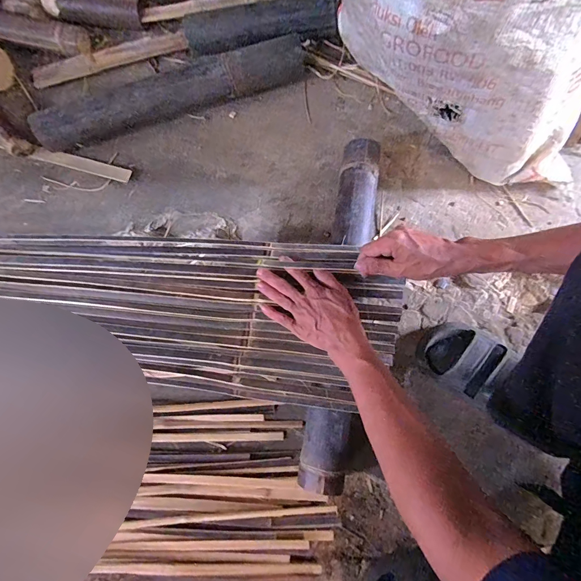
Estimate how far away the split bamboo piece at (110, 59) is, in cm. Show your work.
Edge pixels: (32, 79), (185, 38)
Real span ≈ 33.4 cm
Span in pixels = √((185 − 32)² + (79 − 38)²) = 158 px
Focal length ≈ 340 px
Depth = focal length × real span ÷ span in pixels = 340 × 33.4 ÷ 158 = 71.9 cm
